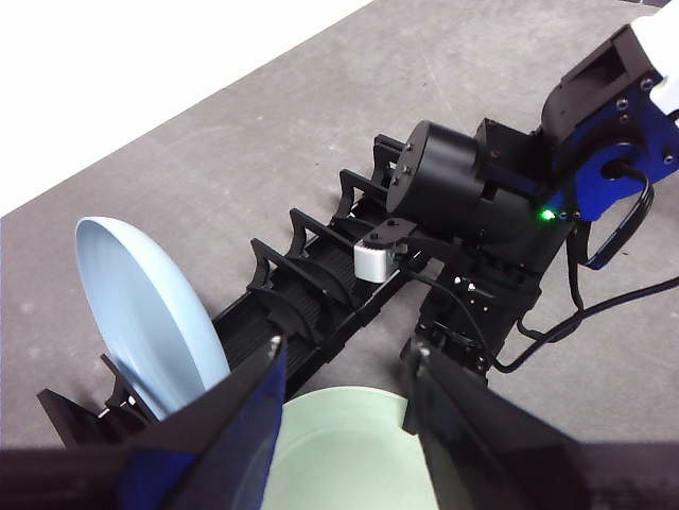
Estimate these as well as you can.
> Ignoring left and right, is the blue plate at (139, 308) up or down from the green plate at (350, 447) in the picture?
Up
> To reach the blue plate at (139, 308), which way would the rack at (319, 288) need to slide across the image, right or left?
Left
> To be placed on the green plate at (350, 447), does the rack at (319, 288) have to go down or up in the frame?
Down
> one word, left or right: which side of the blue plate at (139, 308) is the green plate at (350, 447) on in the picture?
Right
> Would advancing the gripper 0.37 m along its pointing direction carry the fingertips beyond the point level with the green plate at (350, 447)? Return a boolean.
True
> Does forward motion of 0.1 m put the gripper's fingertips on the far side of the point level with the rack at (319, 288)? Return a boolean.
False
